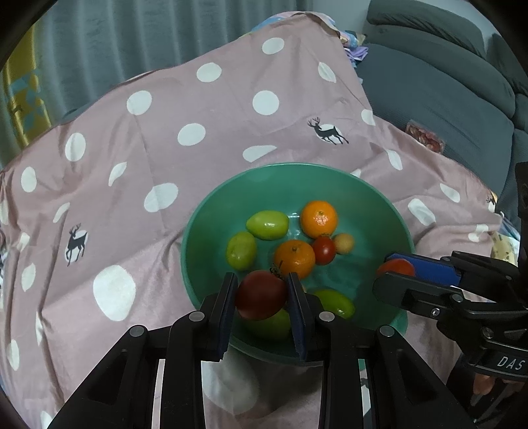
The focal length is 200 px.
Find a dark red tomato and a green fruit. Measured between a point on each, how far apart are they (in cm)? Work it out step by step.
Dark red tomato: pixel (323, 246), depth ≈ 21.1 cm
Green fruit: pixel (268, 224), depth ≈ 23.6 cm
Gap across the image ≈ 6.4 cm
Depth gap = 23.6 - 21.1 = 2.5 cm
Distance = √(gap across the image² + depth gap²) = √(6.4² + 2.5²) = 6.9 cm
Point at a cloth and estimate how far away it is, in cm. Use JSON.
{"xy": [99, 200], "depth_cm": 32.7}
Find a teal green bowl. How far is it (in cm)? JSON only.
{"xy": [279, 186], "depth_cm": 24.1}
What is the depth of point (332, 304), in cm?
16.5
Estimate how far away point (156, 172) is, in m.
0.359
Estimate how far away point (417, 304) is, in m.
0.072
